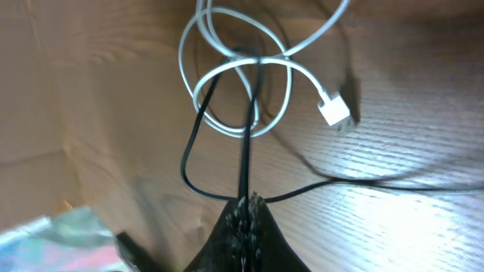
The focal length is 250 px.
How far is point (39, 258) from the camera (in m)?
0.743
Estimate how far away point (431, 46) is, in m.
0.115
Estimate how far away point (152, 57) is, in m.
0.290
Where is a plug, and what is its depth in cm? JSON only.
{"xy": [335, 109], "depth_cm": 14.8}
